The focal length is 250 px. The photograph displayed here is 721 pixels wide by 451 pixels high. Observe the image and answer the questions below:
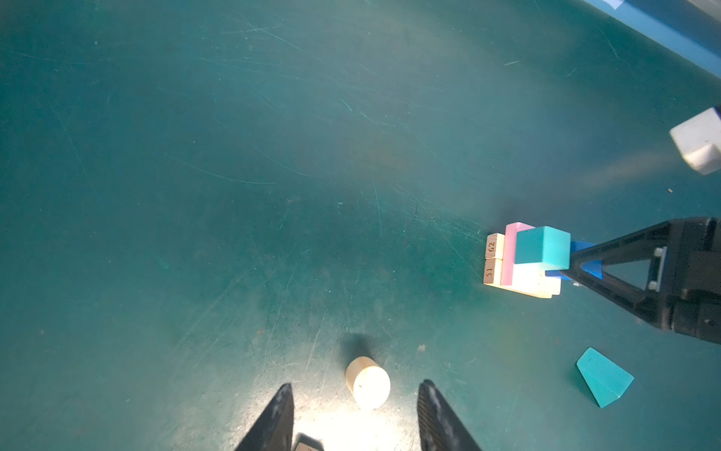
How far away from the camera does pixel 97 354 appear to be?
0.588ft

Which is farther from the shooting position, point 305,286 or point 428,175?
point 428,175

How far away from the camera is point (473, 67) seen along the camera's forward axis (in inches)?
11.36

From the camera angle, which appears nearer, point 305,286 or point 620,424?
point 305,286

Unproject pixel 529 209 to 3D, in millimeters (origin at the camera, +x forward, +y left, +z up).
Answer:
(289, -199, 38)

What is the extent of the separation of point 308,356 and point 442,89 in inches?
11.32

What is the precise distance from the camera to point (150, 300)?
0.625 ft

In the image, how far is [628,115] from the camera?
0.346 metres

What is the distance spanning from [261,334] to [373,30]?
29.8cm

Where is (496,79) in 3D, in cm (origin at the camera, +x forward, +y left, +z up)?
(29.5, -16.4, 18.1)

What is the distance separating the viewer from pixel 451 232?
0.855 feet

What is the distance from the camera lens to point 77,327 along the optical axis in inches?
7.01

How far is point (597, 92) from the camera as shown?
13.20 inches

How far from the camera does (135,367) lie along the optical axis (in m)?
0.184

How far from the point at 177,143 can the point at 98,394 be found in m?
0.182

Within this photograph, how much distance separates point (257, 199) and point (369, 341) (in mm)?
153

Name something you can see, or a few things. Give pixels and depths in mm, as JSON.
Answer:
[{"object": "cylinder", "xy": [368, 380], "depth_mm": 195}]

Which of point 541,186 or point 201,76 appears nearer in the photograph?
point 201,76
